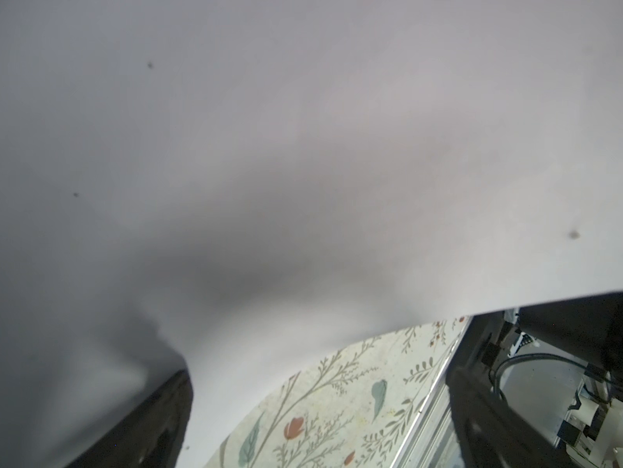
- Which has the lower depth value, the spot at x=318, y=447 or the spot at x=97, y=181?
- The spot at x=97, y=181
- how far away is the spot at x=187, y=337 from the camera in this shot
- Approximately 0.094 meters
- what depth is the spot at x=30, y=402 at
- Approximately 0.077 meters
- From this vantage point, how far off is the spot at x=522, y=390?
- Approximately 0.296 meters
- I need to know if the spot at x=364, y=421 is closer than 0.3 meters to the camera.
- Yes
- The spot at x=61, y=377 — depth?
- Approximately 0.079 meters
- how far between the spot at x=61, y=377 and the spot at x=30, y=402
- Approximately 0.009 meters
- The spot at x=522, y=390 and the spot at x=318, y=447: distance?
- Approximately 0.292 meters
